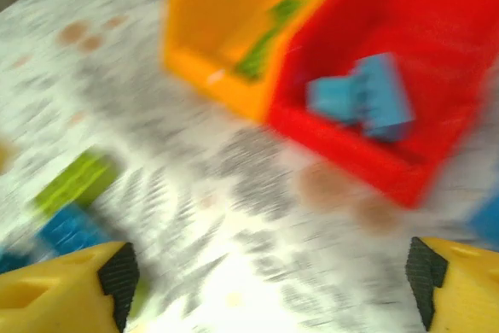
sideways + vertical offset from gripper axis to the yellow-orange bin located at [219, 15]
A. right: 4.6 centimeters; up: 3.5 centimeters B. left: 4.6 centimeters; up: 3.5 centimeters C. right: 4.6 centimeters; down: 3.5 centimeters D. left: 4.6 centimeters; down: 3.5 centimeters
B
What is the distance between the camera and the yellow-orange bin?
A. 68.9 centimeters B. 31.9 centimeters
B
